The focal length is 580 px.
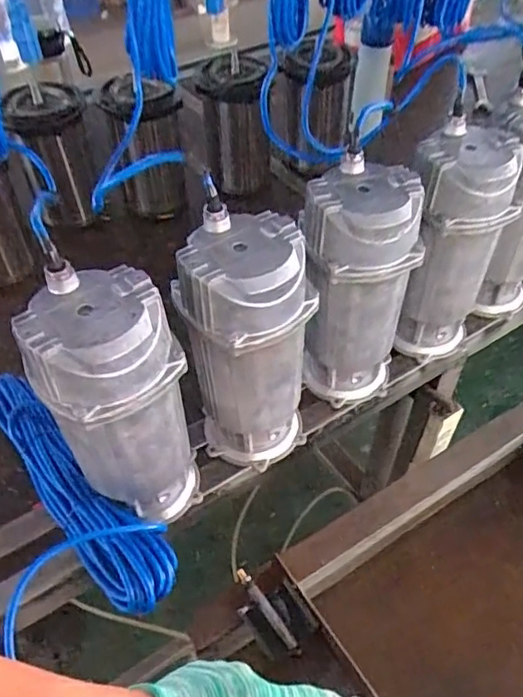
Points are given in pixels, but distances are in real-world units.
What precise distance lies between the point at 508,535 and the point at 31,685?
2.164 ft

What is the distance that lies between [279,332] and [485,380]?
1724 mm

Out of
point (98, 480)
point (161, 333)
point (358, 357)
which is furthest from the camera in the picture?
point (358, 357)

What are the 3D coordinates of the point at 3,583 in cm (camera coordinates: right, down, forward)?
(-29.0, 26.5, 64.8)

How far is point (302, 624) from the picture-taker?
23.49 inches

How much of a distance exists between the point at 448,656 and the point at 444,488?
25.6 centimetres

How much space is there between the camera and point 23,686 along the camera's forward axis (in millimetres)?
375

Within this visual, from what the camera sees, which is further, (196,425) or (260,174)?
(260,174)

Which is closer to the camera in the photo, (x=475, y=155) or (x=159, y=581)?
(x=159, y=581)

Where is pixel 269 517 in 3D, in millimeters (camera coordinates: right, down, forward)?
(22, 450, 1513)

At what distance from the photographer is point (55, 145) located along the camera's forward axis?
1.093 meters

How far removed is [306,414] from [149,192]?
0.541 meters

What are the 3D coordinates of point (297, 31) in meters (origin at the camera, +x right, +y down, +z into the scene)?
(0.056, -0.483, 0.930)

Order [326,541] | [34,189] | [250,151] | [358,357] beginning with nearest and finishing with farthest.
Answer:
[326,541] → [358,357] → [34,189] → [250,151]

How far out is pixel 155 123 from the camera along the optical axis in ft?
3.484

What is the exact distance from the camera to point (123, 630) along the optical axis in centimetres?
123.2

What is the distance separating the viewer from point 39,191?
1027mm

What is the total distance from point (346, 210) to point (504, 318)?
17.77 inches

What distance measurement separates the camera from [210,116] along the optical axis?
3.522 ft

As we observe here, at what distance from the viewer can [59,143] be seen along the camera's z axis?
107.2 centimetres

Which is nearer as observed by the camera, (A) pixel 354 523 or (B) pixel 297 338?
(B) pixel 297 338

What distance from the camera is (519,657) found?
2.469ft

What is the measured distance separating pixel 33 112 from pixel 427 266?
0.685 m
